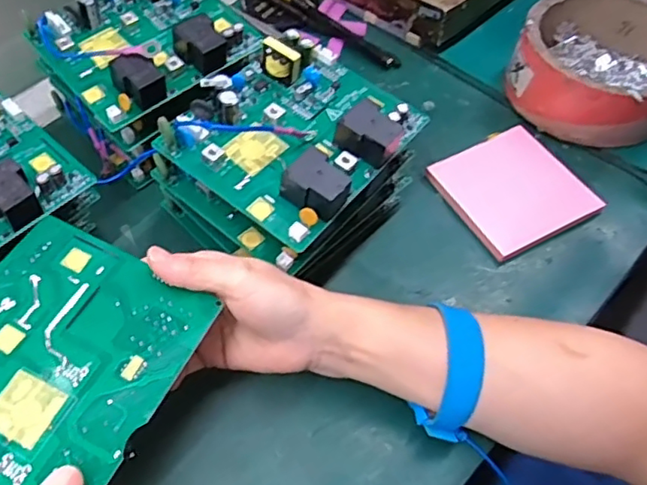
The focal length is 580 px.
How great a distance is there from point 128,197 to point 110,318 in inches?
6.24

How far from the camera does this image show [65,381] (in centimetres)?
25.6

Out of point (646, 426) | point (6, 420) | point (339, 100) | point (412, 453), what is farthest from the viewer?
point (339, 100)

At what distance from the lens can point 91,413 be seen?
0.817 ft

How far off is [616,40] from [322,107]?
0.946ft

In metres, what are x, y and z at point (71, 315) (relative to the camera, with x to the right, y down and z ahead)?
(-0.126, 0.037, 0.276)

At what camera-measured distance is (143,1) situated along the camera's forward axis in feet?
1.350

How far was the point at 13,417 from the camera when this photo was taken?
241mm

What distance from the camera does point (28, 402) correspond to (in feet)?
0.810

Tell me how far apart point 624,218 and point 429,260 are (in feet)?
0.443

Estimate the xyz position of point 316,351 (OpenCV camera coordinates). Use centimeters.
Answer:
(-0.5, 5.8, 31.1)

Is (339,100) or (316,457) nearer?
(316,457)

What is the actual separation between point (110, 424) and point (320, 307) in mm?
118

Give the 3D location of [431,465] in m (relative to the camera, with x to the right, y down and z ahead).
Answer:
(0.058, 0.124, 0.332)

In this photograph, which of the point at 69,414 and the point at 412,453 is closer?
the point at 69,414

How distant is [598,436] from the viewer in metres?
0.311

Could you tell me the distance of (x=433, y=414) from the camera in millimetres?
319

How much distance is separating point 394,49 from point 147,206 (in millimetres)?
250

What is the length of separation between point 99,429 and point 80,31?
282mm

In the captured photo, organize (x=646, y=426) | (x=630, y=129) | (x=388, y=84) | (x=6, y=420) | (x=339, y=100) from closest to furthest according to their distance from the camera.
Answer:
1. (x=6, y=420)
2. (x=646, y=426)
3. (x=339, y=100)
4. (x=630, y=129)
5. (x=388, y=84)

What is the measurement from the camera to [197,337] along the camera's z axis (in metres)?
0.281

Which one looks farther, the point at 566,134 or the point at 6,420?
the point at 566,134

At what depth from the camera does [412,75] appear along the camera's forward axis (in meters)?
0.499
